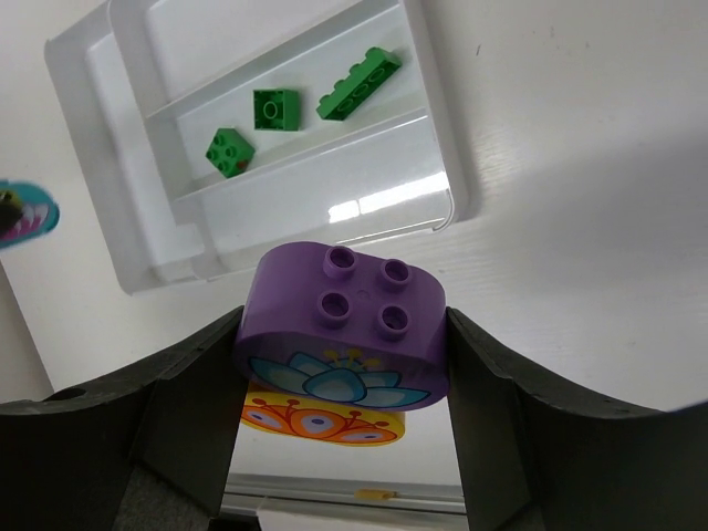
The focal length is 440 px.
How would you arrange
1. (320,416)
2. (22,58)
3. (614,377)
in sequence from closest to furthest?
(320,416), (614,377), (22,58)

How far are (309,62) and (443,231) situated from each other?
0.17 metres

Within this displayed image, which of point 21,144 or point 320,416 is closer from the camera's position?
point 320,416

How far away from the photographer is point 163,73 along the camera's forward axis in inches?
16.40

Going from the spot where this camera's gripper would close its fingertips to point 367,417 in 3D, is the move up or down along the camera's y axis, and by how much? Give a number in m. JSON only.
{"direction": "down", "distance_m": 0.033}

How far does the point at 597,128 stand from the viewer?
0.899 feet

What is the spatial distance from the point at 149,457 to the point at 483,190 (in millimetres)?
283

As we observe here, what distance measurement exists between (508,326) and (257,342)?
0.26 m

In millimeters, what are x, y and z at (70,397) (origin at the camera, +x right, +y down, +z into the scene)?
(-49, 23, 71)

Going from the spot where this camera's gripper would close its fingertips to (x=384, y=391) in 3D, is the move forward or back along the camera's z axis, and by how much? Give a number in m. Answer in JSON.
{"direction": "back", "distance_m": 0.022}

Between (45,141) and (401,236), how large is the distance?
48.1cm

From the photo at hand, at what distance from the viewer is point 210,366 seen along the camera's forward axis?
0.10 m

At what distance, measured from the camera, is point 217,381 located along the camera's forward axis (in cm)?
10.9

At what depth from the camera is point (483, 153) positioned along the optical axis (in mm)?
308

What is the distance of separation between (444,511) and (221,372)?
371 millimetres

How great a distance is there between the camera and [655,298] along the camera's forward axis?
282mm

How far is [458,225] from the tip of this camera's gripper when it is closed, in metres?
0.20

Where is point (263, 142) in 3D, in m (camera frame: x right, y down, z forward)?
(-0.089, -0.107, 0.385)

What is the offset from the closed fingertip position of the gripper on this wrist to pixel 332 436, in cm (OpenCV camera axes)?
(-0.6, 4.4, 0.8)

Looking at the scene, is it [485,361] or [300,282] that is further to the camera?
[300,282]

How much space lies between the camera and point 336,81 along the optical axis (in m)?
0.34

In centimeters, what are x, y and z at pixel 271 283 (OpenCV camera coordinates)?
(-2.5, 0.6, 12.0)

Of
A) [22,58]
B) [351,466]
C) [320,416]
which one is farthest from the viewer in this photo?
[22,58]

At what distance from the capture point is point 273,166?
1.250 feet

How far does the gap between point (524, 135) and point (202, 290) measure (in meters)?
0.35

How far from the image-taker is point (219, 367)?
110 mm

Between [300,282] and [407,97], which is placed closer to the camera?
[300,282]
